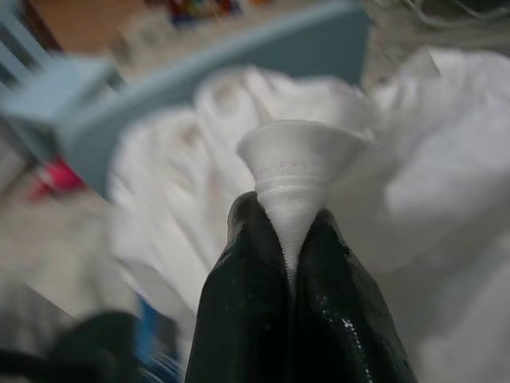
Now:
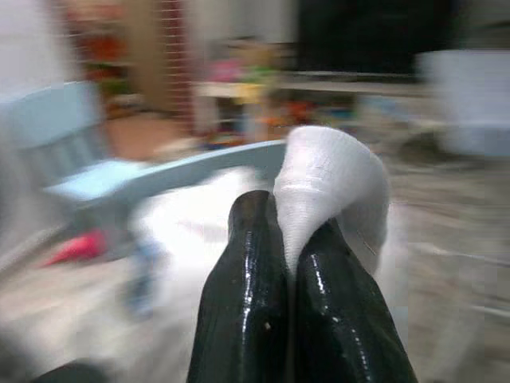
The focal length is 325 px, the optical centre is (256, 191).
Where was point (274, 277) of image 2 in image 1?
on the gripper
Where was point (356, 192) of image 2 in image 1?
moved
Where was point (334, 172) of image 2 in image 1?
moved
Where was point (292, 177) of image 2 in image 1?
moved
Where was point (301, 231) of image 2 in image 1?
moved
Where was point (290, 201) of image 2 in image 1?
moved
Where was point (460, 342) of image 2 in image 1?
out of view
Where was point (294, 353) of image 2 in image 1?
on the gripper
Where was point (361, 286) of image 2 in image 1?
on the gripper
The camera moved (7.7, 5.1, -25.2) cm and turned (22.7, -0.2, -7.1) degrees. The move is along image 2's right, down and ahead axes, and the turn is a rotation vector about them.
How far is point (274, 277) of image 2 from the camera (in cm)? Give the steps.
Same point in image 1: it moves with the camera, so can't triangulate
Depth ~ 6.0 cm
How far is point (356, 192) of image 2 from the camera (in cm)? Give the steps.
Same point in image 1: it moved, so can't triangulate
Depth ~ 8.6 cm
